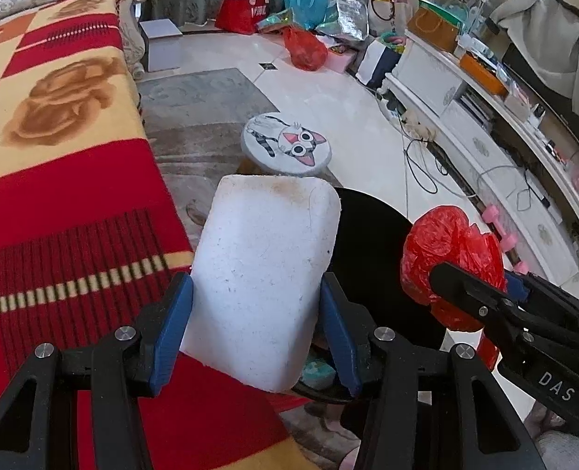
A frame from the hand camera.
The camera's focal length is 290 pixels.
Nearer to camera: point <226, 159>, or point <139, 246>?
point <139, 246>
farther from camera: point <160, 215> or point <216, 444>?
point <160, 215>
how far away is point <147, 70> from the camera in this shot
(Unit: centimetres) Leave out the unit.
109.1
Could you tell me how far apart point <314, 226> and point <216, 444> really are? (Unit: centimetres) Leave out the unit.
13.8
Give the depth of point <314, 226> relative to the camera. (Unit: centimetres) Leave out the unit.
10.9
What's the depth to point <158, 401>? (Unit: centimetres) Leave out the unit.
13.5
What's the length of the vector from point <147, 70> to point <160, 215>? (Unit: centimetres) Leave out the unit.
131.3
